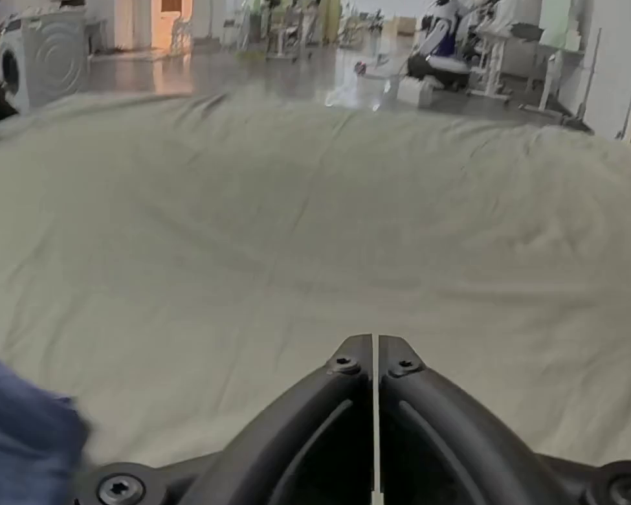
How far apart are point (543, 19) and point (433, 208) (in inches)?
168.06

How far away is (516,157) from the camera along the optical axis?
26.11 inches

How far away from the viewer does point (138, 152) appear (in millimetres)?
636

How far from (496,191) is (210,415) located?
0.510 m

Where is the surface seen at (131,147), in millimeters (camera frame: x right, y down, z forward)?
(-368, -186, 651)

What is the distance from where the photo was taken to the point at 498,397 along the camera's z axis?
0.253 m

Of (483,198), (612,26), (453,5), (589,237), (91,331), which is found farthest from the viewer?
(453,5)

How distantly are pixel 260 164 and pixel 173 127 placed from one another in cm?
30.3

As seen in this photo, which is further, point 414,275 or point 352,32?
point 352,32

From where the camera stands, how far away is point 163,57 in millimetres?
5259

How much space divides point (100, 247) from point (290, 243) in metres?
0.229

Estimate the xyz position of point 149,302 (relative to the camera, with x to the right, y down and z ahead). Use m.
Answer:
(-0.159, 0.052, 0.336)

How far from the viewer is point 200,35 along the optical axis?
6.104 m

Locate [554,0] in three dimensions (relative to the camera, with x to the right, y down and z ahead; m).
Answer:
(2.530, -2.646, 2.695)

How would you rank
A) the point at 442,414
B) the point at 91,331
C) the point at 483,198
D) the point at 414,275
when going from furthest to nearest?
the point at 483,198, the point at 414,275, the point at 91,331, the point at 442,414

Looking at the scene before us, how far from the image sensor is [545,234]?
1.410ft

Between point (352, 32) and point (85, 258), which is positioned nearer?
point (85, 258)

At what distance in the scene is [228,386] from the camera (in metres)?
0.270

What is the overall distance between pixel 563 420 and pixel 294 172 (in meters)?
0.490

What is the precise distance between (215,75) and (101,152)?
4.119m

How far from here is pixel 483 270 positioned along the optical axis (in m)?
0.378

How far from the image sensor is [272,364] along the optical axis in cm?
28.9

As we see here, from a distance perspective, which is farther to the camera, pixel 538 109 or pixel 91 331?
pixel 538 109
